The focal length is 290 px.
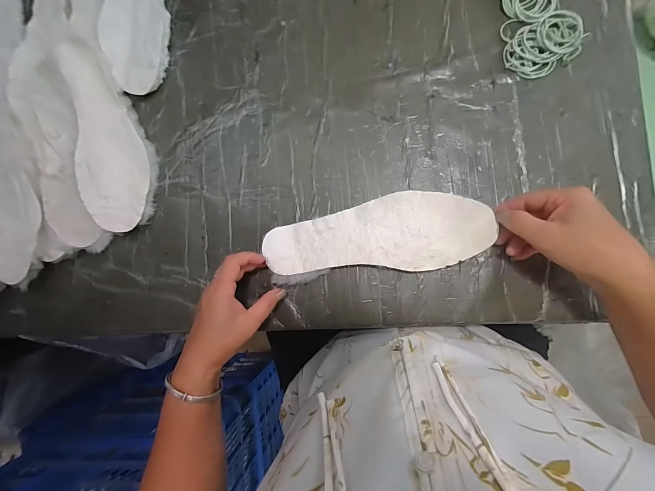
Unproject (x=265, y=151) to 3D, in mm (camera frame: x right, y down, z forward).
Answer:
(-85, -129, 401)

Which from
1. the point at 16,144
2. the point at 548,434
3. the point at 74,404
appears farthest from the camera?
the point at 74,404

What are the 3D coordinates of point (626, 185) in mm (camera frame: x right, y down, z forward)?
(325, -65, 320)

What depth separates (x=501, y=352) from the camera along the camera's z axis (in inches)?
12.54

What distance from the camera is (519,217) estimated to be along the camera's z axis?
0.295 metres

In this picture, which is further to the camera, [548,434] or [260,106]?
[260,106]

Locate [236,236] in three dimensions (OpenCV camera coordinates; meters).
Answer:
(-0.126, -0.012, 0.399)

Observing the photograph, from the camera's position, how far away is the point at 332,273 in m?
0.372

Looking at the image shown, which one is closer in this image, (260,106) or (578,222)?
(578,222)

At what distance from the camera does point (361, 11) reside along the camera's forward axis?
391mm

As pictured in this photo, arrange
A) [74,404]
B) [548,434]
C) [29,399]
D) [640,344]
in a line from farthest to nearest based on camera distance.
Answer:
[74,404] → [29,399] → [640,344] → [548,434]

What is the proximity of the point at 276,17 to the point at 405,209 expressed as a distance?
1.082ft

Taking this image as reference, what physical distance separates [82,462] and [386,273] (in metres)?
0.750

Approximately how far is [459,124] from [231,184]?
1.005 ft

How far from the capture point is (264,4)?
41.6 centimetres

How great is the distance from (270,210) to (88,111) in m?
0.302

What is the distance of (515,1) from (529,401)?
0.431 metres

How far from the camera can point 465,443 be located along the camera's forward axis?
19.2cm

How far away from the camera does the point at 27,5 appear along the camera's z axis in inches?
19.16

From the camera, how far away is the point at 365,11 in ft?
1.277

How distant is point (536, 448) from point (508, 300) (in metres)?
0.187

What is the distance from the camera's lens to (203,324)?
302 mm

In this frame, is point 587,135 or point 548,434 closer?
point 548,434
